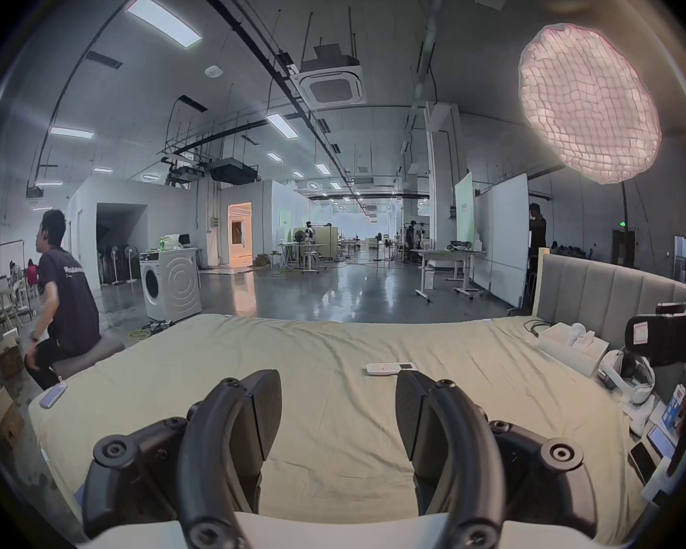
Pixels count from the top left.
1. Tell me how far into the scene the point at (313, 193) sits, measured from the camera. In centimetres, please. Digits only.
739
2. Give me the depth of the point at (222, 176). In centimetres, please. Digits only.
602
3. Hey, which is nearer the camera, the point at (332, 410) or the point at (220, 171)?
point at (332, 410)
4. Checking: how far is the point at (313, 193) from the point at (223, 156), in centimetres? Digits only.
346
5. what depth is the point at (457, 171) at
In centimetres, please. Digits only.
530
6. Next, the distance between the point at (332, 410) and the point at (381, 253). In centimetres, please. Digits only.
655
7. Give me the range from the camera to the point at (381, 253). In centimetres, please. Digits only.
682
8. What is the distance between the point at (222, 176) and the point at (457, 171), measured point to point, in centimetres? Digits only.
725
